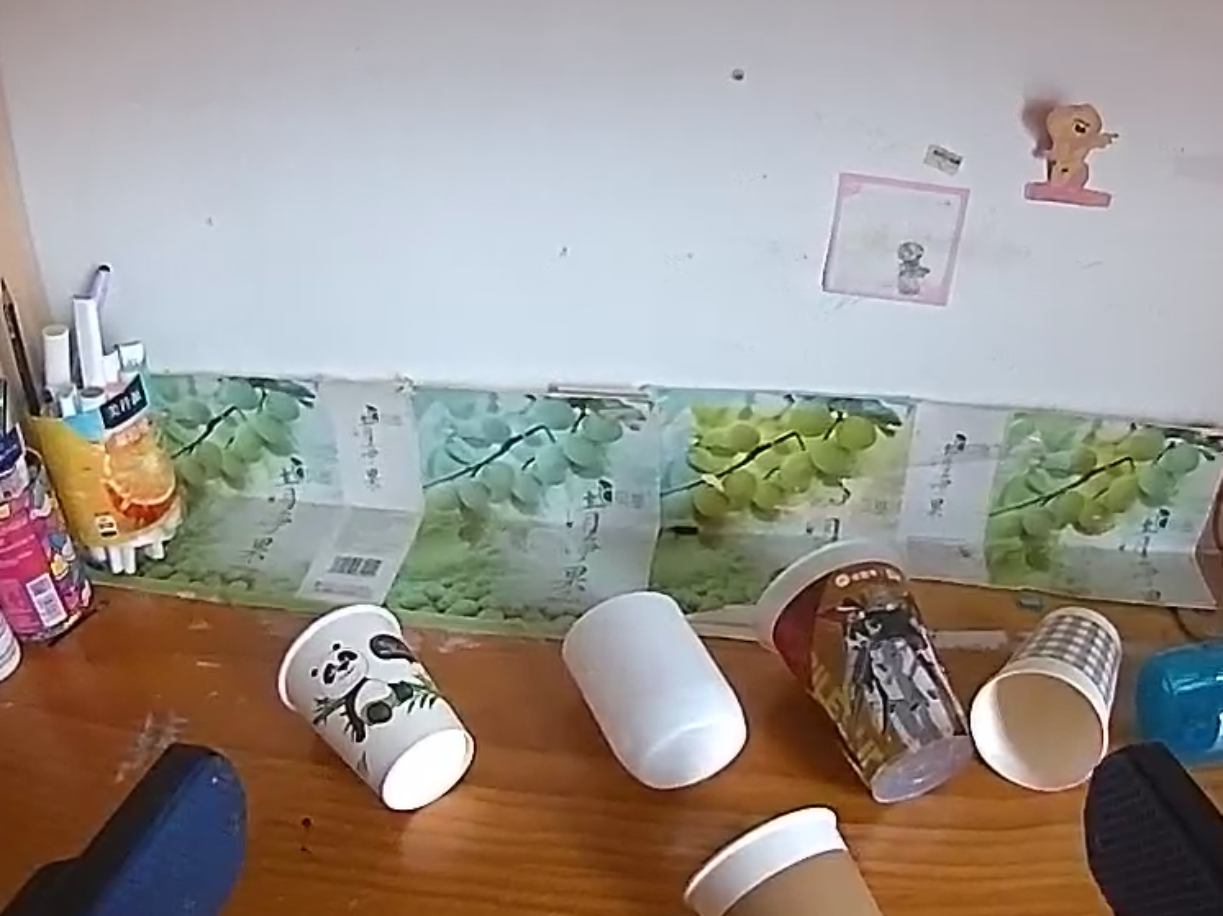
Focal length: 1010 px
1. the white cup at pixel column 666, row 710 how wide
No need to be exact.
approximately 63 millimetres
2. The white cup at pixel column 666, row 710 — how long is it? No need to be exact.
approximately 103 millimetres
